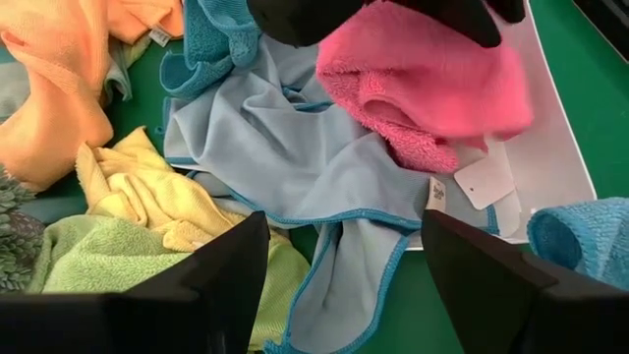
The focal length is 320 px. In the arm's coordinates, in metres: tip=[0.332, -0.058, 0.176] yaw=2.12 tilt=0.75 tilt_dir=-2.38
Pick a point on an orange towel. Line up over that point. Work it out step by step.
Orange towel: at (53, 30)
Spot straight below the gripper: (363, 264)
Gap right in the picture ≈ -0.293 m
Gap up in the picture ≈ 0.228 m
Picture right, in the arm's axes = (cos(yaw), sin(yaw)) = (cos(2.12), sin(2.12)) = (-0.522, 0.853)
Picture up, in the arm's axes = (-sin(yaw), cos(yaw)) = (-0.853, -0.522)
Move = gap right * picture right + gap up * picture up = -0.293 * (-0.522, 0.853) + 0.228 * (-0.853, -0.522) = (-0.042, -0.369) m
Target = tip + move = (0.332, -0.058) + (-0.042, -0.369) = (0.290, -0.427) m
Length of the move = sqrt((-0.042)^2 + (-0.369)^2) = 0.371 m
Already lined up (within 0.02 m)? 0.371 >= 0.02, so no
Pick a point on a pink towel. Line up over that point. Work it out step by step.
Pink towel: at (433, 89)
Spot straight below the gripper: (363, 264)
Gap right in the picture ≈ 0.060 m
Gap up in the picture ≈ 0.121 m
Picture right, in the arm's axes = (cos(yaw), sin(yaw)) = (cos(2.12), sin(2.12)) = (-0.522, 0.853)
Picture up, in the arm's axes = (-sin(yaw), cos(yaw)) = (-0.853, -0.522)
Move = gap right * picture right + gap up * picture up = 0.060 * (-0.522, 0.853) + 0.121 * (-0.853, -0.522) = (-0.135, -0.012) m
Target = tip + move = (0.332, -0.058) + (-0.135, -0.012) = (0.197, -0.070) m
Length of the move = sqrt((-0.135)^2 + (-0.012)^2) = 0.136 m
Already lined up (within 0.02 m)? 0.136 >= 0.02, so no
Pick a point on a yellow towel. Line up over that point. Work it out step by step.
Yellow towel: at (136, 191)
Spot straight below the gripper: (363, 264)
Gap right in the picture ≈ -0.201 m
Gap up in the picture ≈ 0.068 m
Picture right, in the arm's axes = (cos(yaw), sin(yaw)) = (cos(2.12), sin(2.12)) = (-0.522, 0.853)
Picture up, in the arm's axes = (-sin(yaw), cos(yaw)) = (-0.853, -0.522)
Move = gap right * picture right + gap up * picture up = -0.201 * (-0.522, 0.853) + 0.068 * (-0.853, -0.522) = (0.047, -0.207) m
Target = tip + move = (0.332, -0.058) + (0.047, -0.207) = (0.379, -0.265) m
Length of the move = sqrt(0.047^2 + (-0.207)^2) = 0.212 m
Already lined up (within 0.02 m)? 0.212 >= 0.02, so no
